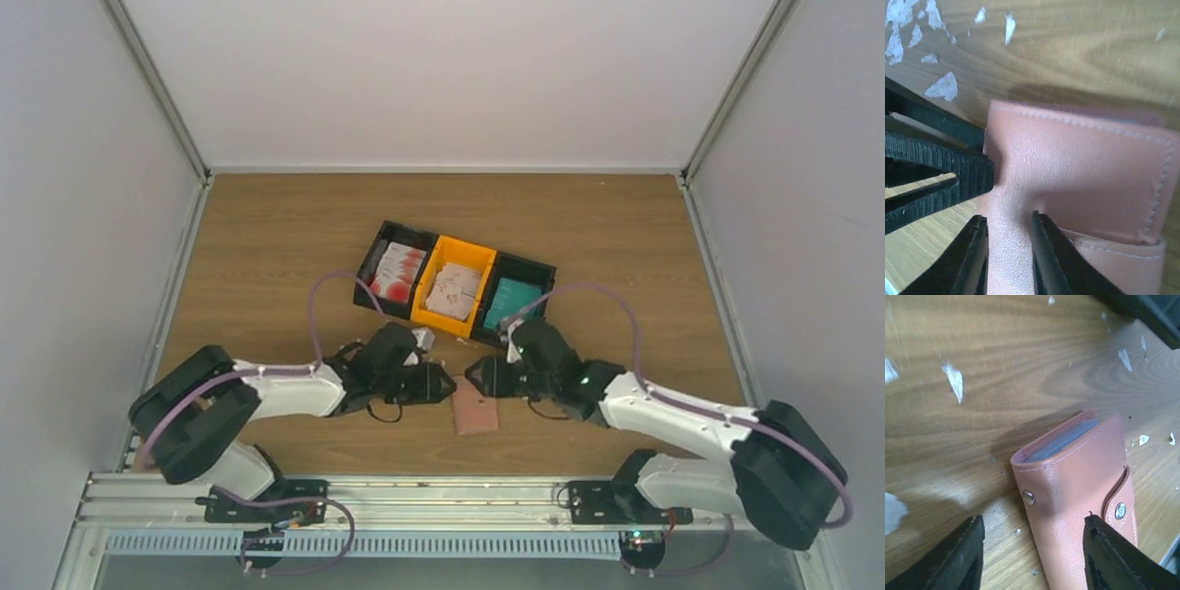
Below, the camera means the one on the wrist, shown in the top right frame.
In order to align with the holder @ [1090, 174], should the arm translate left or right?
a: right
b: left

a

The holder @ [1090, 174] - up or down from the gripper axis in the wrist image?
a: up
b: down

a

